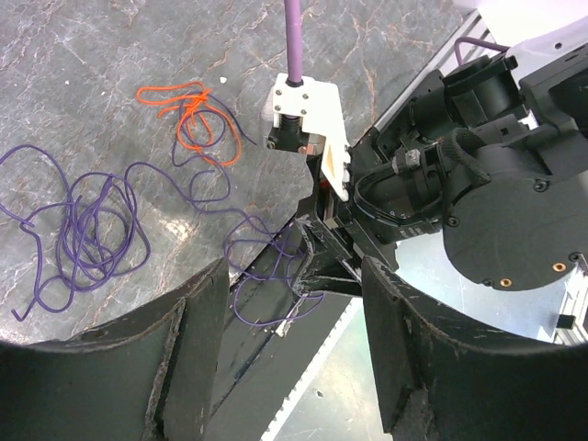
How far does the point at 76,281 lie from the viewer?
0.900 feet

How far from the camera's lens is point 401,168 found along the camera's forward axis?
0.232m

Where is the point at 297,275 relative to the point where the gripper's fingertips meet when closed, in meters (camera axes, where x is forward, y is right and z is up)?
(0.153, 0.000, -0.026)

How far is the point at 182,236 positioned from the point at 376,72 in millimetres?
338

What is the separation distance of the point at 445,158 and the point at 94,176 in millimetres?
264

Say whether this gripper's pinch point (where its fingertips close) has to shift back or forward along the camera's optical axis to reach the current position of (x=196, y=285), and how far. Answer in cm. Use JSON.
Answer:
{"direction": "back", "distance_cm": 3.8}

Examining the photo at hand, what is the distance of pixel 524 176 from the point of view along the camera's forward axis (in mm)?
143

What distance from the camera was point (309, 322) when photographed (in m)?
0.374

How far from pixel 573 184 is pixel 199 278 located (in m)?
0.142

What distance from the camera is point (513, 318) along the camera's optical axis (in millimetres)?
574

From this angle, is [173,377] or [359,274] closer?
[173,377]

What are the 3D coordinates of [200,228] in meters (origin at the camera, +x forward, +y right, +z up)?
(0.331, -0.091, -0.006)

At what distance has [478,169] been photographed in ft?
0.513

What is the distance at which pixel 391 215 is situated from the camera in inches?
9.27

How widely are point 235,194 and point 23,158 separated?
16.9cm

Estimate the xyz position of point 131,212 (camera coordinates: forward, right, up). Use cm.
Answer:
(30.0, -14.1, 0.7)

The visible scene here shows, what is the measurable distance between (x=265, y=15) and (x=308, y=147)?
0.266 m

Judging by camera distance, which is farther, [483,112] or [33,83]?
[483,112]

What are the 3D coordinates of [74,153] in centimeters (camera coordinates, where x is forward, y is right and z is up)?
(28.4, -17.9, 5.4)

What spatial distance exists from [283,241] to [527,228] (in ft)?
0.829

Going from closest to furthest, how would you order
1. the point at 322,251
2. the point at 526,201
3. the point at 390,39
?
the point at 526,201, the point at 322,251, the point at 390,39

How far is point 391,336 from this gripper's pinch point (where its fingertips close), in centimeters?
5.8

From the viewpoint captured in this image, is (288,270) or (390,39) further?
(390,39)

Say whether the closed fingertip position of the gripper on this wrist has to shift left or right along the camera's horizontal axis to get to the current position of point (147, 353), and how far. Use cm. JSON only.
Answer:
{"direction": "left", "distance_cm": 2.6}

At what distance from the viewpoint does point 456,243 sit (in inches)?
6.34

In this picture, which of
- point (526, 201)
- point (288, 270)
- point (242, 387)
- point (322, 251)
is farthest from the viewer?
point (288, 270)

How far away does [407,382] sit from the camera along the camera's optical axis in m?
0.086
